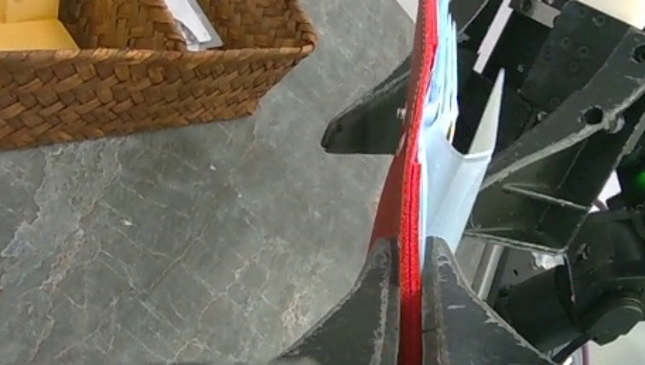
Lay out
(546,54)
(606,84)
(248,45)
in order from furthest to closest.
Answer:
(248,45)
(546,54)
(606,84)

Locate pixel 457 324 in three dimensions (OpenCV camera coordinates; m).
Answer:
(0.020, 0.021, 0.088)

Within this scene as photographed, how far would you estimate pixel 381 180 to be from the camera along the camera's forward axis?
1.660 ft

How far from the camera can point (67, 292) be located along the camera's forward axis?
11.98 inches

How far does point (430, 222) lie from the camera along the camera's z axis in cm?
13.9

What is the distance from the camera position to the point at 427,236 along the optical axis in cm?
13.6

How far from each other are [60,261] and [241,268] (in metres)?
0.099

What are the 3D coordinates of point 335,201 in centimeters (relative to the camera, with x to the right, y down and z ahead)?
(1.1, 1.4, 45.7)

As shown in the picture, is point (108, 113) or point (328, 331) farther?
point (108, 113)

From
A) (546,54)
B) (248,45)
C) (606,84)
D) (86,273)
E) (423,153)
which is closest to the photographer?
(423,153)

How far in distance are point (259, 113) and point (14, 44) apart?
0.528 feet

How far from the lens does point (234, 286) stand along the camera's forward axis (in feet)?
1.192

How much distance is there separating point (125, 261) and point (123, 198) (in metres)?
0.036

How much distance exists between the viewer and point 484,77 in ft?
0.974

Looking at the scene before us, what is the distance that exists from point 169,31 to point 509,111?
174mm

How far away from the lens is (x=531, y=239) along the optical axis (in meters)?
0.252

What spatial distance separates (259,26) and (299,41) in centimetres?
3.7

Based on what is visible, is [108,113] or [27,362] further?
[108,113]

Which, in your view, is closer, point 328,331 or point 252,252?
point 328,331

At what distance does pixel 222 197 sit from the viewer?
391mm

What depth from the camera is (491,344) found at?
0.080 m

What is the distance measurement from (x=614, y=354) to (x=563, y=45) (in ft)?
1.607

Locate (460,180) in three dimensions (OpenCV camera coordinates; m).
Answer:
(0.035, -0.001, 0.150)
